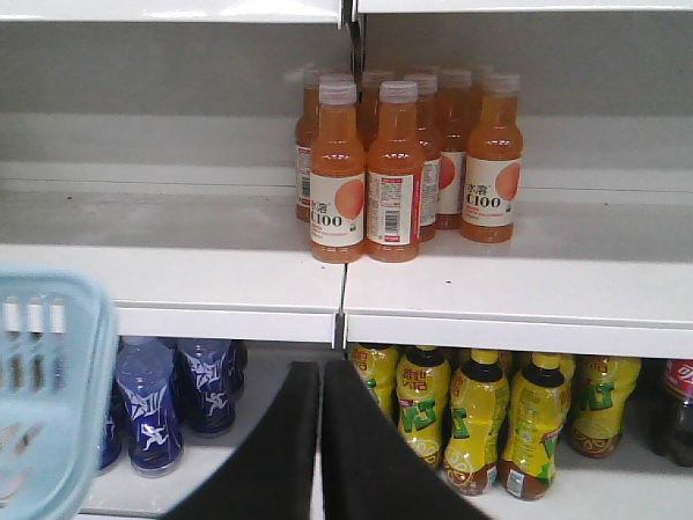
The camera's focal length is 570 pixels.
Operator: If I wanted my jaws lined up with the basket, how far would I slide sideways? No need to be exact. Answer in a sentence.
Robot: It comes to 8 inches to the left.
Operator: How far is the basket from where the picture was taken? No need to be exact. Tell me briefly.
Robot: Depth: 16 inches.
